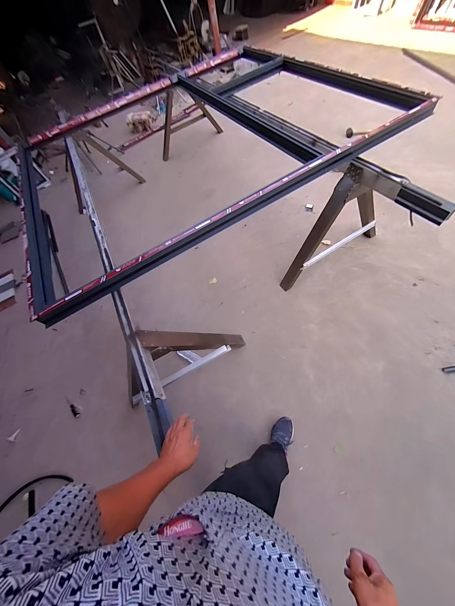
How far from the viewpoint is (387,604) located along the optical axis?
1.263 ft

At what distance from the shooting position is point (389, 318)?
1.37 metres

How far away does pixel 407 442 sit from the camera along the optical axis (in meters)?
1.12

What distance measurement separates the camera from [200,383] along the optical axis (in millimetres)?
1299

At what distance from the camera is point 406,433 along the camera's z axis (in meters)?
1.14

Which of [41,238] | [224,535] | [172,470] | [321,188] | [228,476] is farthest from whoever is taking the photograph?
[321,188]

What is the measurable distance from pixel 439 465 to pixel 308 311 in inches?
38.30

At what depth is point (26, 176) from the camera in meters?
1.38

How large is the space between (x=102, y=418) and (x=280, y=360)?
3.758ft

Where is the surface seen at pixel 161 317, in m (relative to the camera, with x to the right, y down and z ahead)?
(-0.484, 0.106, 1.618)

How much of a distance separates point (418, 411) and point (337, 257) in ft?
3.37

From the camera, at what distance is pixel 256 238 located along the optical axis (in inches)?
71.75

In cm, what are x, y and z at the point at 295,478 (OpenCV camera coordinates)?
(33.8, 87.0, 109.6)

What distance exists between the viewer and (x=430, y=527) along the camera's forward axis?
99.1cm

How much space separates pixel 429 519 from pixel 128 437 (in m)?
1.53

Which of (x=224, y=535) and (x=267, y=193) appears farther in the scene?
(x=267, y=193)

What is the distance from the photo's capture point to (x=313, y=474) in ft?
3.63

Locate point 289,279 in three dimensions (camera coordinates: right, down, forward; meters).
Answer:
(0.425, -0.165, 1.532)

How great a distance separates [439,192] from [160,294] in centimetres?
235.9

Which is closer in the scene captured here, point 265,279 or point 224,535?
point 224,535

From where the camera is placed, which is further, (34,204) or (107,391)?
(107,391)

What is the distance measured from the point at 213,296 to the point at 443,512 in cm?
162.5

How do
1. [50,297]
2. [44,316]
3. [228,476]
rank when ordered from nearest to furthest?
[228,476], [44,316], [50,297]
